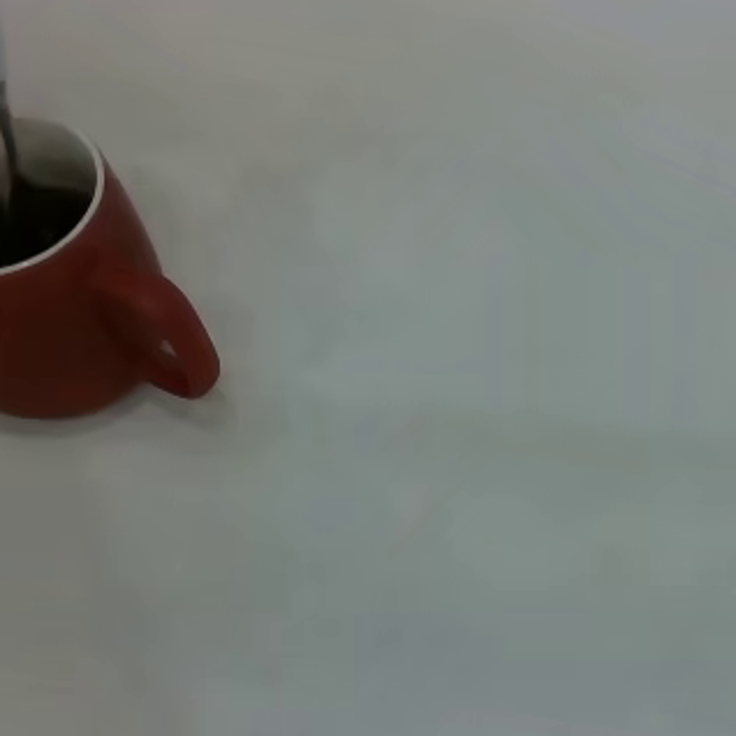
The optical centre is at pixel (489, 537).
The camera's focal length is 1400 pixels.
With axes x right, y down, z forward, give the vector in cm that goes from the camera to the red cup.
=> (-16.2, -7.6, 53.0)
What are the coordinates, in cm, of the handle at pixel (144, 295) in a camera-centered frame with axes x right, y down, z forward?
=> (-12.9, -9.1, 52.7)
